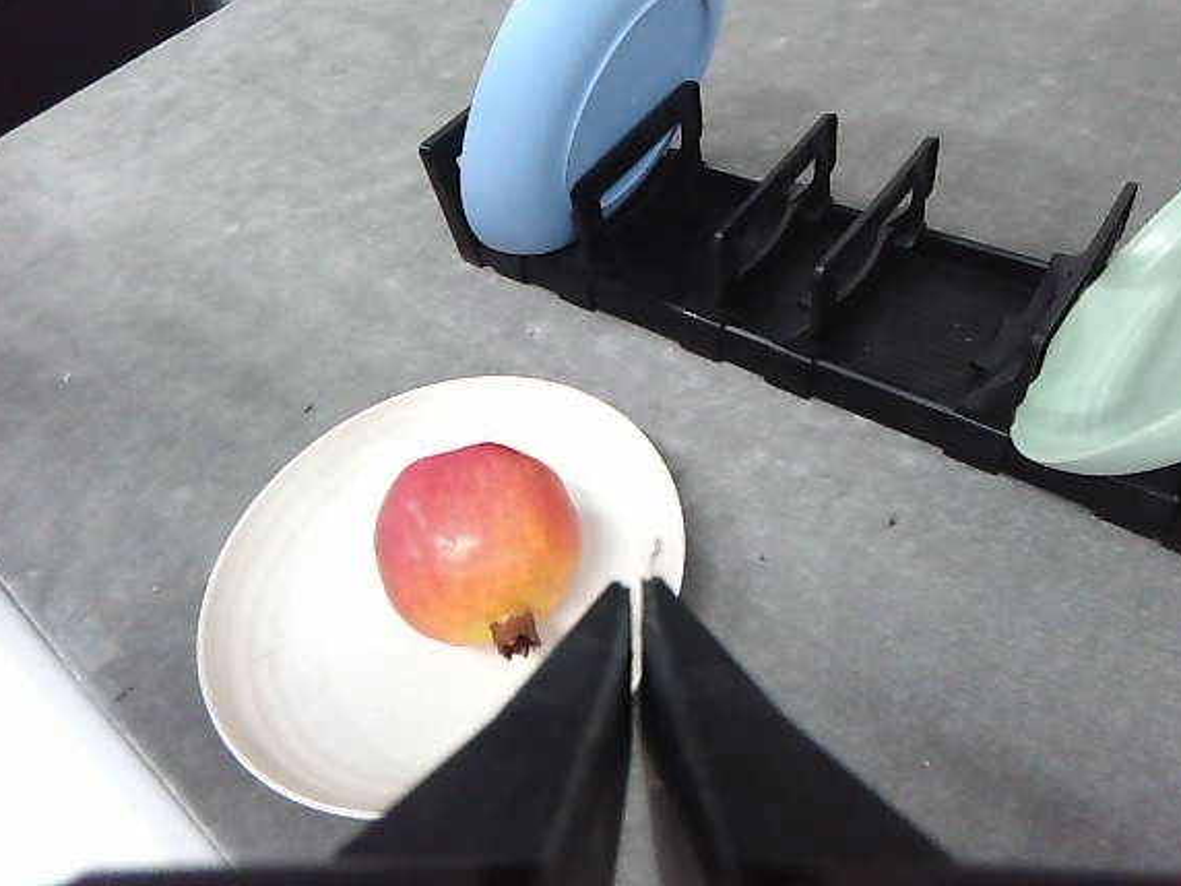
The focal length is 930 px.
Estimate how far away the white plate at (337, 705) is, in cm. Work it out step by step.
Actual span ≈ 20.4 cm
Edges: (216, 726), (627, 417)
Span in pixels = sqrt((627 - 216)^2 + (726 - 417)^2) = 514 px
Distance from the camera = focal length * actual span / span in pixels = 930 * 20.4 / 514 = 36.9 cm
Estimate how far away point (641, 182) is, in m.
0.517
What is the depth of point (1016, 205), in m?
0.507
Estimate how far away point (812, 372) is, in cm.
43.2
